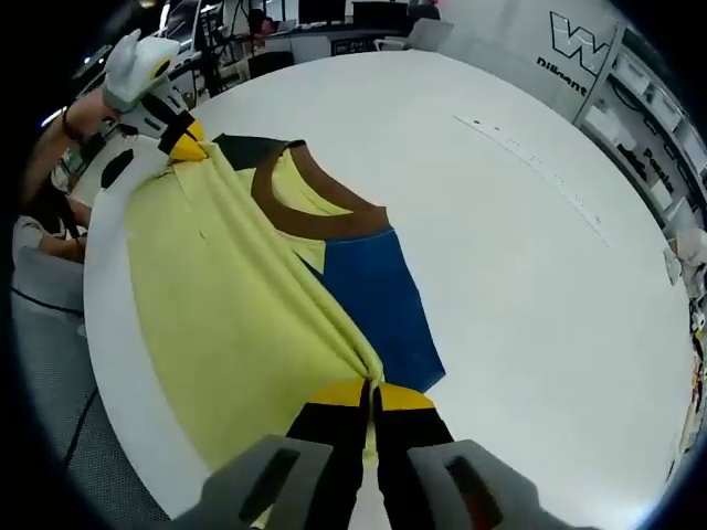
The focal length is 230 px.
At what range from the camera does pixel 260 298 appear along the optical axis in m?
0.133

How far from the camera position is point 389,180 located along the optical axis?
0.186 metres

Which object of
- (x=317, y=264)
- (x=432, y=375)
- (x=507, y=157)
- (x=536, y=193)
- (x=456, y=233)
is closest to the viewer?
(x=432, y=375)

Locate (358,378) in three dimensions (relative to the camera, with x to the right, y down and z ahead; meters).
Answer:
(-0.005, 0.051, 0.110)

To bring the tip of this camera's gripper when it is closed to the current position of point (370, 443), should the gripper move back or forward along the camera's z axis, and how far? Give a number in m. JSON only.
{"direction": "back", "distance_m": 0.027}

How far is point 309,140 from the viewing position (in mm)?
210

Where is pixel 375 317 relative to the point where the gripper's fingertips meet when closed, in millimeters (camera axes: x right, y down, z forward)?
(-7, -32, 6)

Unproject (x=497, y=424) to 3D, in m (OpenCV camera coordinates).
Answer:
(0.083, 0.094, 0.109)

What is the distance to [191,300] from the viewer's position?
0.129 m

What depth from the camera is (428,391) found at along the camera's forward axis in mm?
120

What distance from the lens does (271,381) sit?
114 mm

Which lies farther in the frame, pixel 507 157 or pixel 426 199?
pixel 507 157

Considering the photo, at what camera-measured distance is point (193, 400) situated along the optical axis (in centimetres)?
10.5

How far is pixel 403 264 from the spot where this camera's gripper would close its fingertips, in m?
0.069

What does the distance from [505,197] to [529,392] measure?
176 mm

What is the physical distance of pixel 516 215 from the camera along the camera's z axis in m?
0.181

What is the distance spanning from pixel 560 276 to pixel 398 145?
203 mm

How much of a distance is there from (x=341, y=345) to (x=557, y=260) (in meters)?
0.202

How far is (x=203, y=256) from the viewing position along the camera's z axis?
0.143 metres

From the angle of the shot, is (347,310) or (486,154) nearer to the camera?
(347,310)

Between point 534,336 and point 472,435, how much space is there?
8.3cm

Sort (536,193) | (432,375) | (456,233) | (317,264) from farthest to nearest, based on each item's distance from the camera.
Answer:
(536,193), (456,233), (317,264), (432,375)

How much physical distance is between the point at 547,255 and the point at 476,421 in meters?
0.154

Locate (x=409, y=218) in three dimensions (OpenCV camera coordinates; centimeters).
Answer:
(3.1, -4.4, 16.9)

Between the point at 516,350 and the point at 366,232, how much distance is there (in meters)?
0.133

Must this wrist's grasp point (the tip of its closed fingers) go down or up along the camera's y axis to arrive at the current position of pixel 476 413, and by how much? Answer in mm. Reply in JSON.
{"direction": "down", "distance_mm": 28}

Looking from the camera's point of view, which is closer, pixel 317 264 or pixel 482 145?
pixel 317 264
